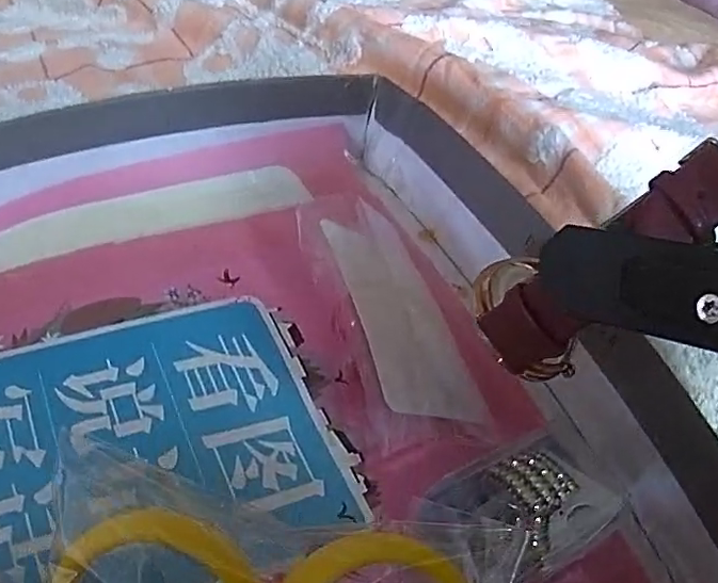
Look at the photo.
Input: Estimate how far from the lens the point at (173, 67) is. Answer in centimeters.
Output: 30.9 cm
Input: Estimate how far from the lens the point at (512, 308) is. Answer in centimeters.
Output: 14.6 cm
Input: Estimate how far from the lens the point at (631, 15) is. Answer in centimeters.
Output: 60.1 cm
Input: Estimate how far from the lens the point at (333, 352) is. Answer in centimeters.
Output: 19.1 cm
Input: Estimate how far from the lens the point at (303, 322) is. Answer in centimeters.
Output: 19.6 cm
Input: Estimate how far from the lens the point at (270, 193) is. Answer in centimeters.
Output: 24.3 cm
